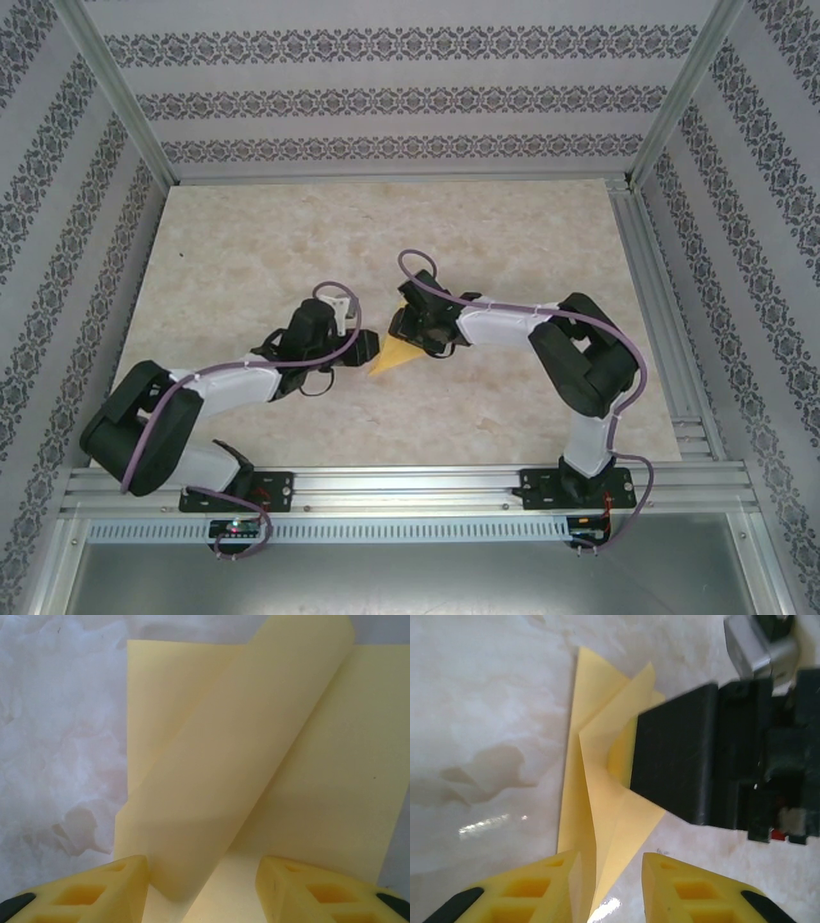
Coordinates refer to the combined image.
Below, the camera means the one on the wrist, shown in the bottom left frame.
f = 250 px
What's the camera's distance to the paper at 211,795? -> Approximately 8.6 cm
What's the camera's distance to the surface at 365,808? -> Approximately 7.4 cm
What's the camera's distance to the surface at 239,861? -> Approximately 9.6 cm
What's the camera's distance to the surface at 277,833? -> Approximately 8.7 cm
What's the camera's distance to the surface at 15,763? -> Approximately 14.9 cm
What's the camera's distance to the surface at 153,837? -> Approximately 9.7 cm
